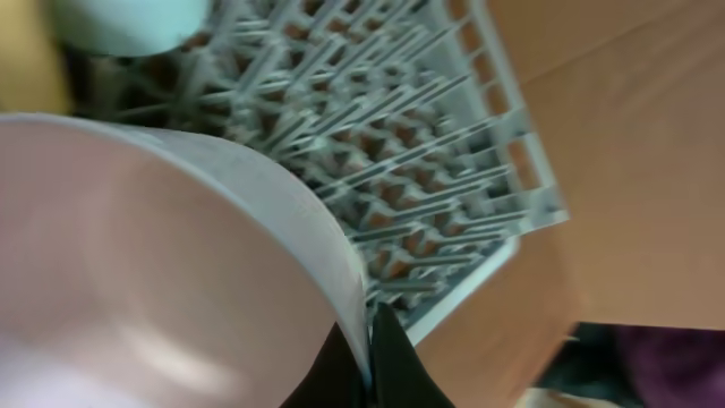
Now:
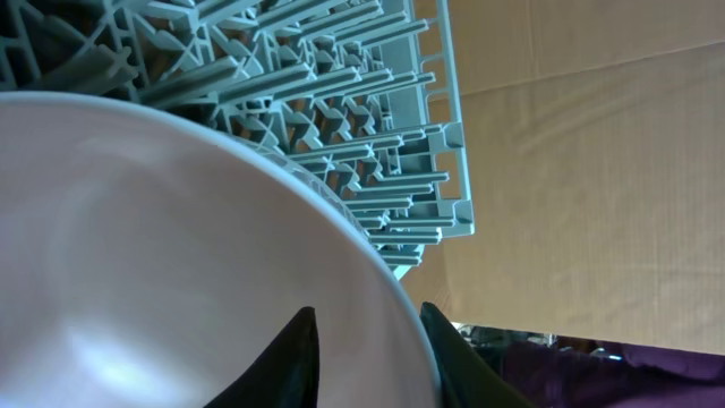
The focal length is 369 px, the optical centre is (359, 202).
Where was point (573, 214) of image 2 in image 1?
[716, 176]
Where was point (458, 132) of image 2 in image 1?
[522, 118]
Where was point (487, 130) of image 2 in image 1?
[576, 104]
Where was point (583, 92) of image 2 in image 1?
[690, 27]
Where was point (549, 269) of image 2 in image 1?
[700, 247]
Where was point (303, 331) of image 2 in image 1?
on the gripper
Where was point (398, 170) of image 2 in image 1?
[469, 170]
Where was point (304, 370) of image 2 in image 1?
on the gripper
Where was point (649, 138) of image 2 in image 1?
out of view
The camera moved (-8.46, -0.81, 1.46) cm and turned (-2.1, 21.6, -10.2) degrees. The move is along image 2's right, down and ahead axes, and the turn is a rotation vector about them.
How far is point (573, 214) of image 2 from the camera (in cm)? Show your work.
Same point in image 1: (716, 176)
Lens distortion: small
Without the rotation = (716, 176) rotated by (2.1, -21.6, 10.2) degrees = (512, 209)
Shift in x = 512 - 573 = -61 px
Pixels from centre = 512 - 359 = 153 px
Depth = (focal length × move right - pixels from centre × move ahead) / shift = (369 × (-8.46) - 153 × 1.46) / (-61) = (-3121.74 - 223.38) / (-61) = -3345.12 / (-61) = 54.8 cm
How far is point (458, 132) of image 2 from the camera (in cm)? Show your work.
Same point in image 1: (522, 118)
Lens distortion: small
Without the rotation = (522, 118) rotated by (2.1, -21.6, 10.2) degrees = (387, 128)
Shift in x = 387 - 458 = -71 px
Pixels from centre = 387 - 359 = 28 px
Depth = (focal length × move right - pixels from centre × move ahead) / shift = (369 × (-8.46) - 28 × 1.46) / (-71) = (-3121.74 - 40.88) / (-71) = -3162.62 / (-71) = 44.5 cm
